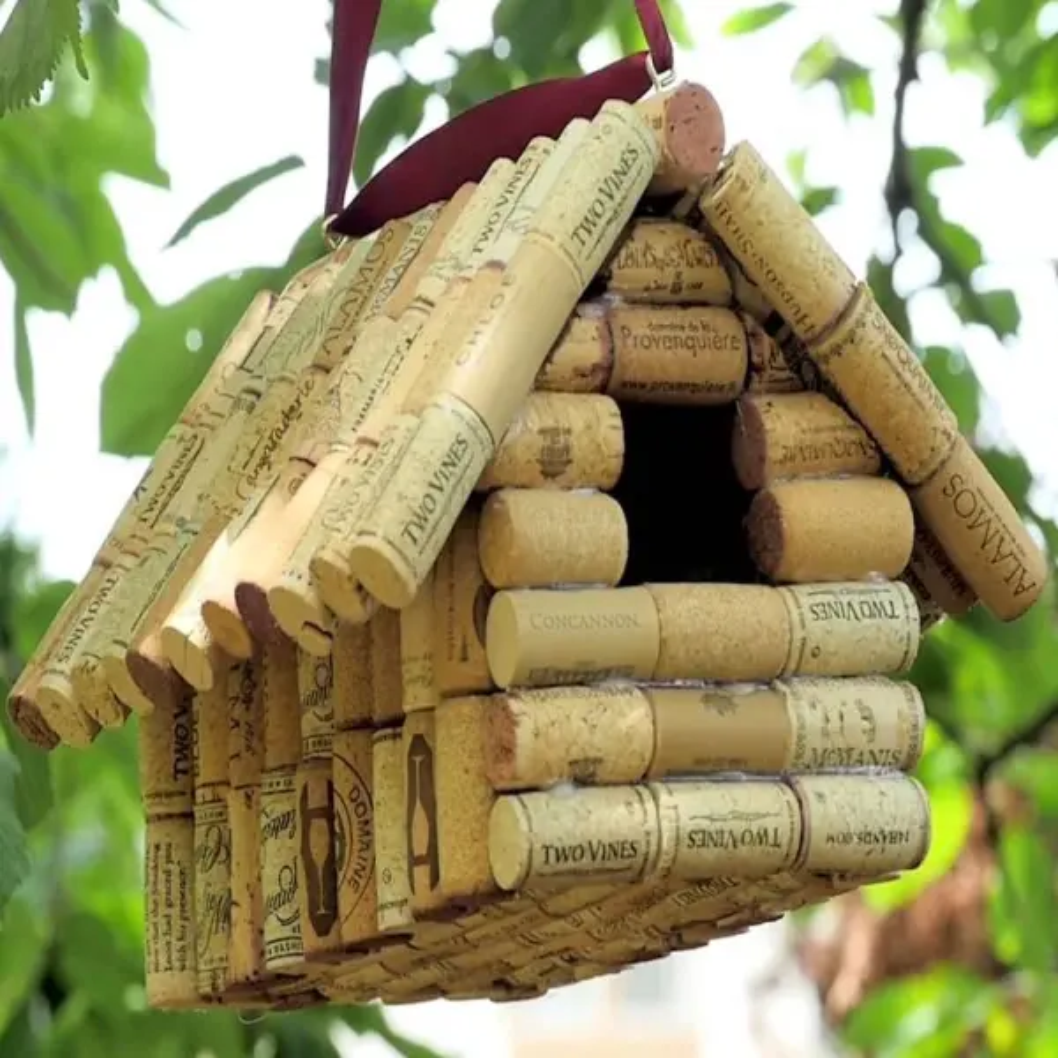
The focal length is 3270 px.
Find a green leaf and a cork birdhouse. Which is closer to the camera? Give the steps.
Green leaf: at (170, 362), depth ≈ 102.9 cm
Cork birdhouse: at (531, 586), depth ≈ 76.0 cm
Comparison: 76.0 < 102.9
Closer: cork birdhouse
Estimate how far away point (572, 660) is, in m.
0.753
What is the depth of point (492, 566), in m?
0.760
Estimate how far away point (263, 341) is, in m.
0.895
